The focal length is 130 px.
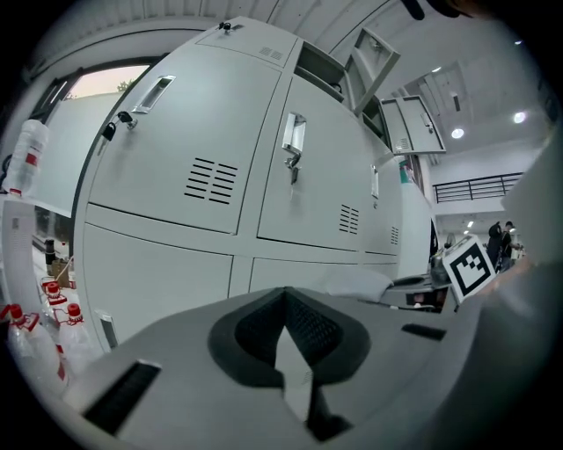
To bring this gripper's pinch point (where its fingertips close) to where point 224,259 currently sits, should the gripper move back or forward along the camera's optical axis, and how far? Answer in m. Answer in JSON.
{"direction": "forward", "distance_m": 0.072}

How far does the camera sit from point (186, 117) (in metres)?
0.16

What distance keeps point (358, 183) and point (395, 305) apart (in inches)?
11.54

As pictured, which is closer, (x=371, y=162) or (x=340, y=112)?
(x=340, y=112)

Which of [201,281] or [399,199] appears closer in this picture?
[201,281]

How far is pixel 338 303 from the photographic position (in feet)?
0.26

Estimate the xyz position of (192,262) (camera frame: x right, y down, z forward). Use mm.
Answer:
(-127, 54, 163)

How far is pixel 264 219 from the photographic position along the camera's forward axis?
0.21 meters

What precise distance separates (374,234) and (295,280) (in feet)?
0.92

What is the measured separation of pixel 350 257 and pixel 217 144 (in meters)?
0.35

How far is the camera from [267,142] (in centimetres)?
21.6

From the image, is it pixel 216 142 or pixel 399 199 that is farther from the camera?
pixel 399 199

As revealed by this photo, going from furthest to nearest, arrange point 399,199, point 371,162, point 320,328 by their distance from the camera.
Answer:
1. point 399,199
2. point 371,162
3. point 320,328

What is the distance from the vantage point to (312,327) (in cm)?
7.0

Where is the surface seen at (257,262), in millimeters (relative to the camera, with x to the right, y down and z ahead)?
(-39, 60, 202)

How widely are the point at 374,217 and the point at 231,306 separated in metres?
0.41

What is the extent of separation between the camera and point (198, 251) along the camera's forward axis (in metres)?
0.17

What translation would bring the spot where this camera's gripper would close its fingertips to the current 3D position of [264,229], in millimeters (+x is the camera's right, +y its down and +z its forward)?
(-36, -44, 99)

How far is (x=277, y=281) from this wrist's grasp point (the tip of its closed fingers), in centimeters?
11.5

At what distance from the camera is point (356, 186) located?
31.5cm

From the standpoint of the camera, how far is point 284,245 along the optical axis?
222mm

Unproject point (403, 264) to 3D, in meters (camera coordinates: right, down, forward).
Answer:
(0.506, 0.172, 0.428)

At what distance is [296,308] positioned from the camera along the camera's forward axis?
87 mm

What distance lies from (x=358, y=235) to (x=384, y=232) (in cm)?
16.1

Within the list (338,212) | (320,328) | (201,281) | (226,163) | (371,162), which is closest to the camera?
(320,328)

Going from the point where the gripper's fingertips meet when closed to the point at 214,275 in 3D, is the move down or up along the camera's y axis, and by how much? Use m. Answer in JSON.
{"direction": "down", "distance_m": 0.022}

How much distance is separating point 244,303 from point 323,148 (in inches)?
12.61
